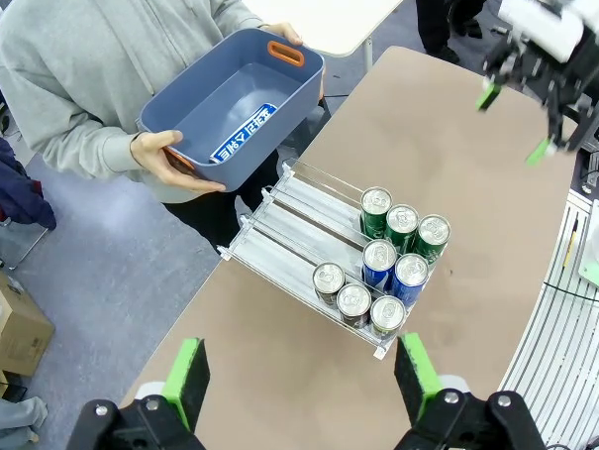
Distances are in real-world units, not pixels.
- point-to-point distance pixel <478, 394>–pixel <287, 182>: 57.7 cm
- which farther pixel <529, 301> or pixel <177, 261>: pixel <177, 261>
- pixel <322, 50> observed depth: 98.0 cm
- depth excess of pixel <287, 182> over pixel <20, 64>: 37.7 cm
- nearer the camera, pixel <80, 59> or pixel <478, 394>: pixel <80, 59>
